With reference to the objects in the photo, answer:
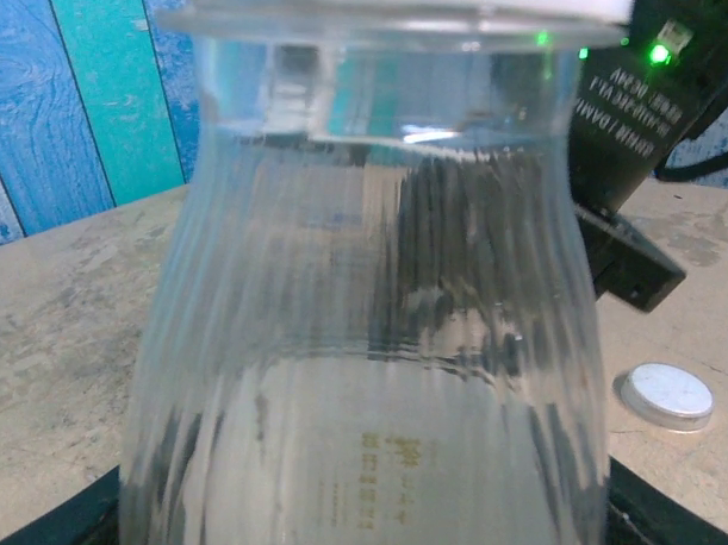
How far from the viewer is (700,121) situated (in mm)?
126

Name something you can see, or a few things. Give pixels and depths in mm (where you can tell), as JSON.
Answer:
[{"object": "green light", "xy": [660, 56], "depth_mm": 109}, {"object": "table", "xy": [666, 490]}]

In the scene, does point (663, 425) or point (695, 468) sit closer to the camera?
point (695, 468)

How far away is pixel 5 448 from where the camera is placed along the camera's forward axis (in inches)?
9.02

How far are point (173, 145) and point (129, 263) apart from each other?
0.231 meters

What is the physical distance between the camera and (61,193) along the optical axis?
48.1cm

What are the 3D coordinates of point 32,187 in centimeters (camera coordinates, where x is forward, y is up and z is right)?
(45.9, 8.5, -33.1)

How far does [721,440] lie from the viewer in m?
0.223

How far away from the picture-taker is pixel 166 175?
57.3 centimetres

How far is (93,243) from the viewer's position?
433mm

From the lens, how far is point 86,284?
0.367 meters

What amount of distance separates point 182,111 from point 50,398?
41.6cm

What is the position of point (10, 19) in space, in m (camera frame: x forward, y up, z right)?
(0.414, 0.228, -0.319)

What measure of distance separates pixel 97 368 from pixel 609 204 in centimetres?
28.6

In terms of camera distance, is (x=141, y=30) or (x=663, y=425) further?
(x=141, y=30)

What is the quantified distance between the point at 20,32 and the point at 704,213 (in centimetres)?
67.9

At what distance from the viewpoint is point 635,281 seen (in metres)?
0.113

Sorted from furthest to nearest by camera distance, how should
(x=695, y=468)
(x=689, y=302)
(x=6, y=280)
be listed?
(x=6, y=280), (x=689, y=302), (x=695, y=468)
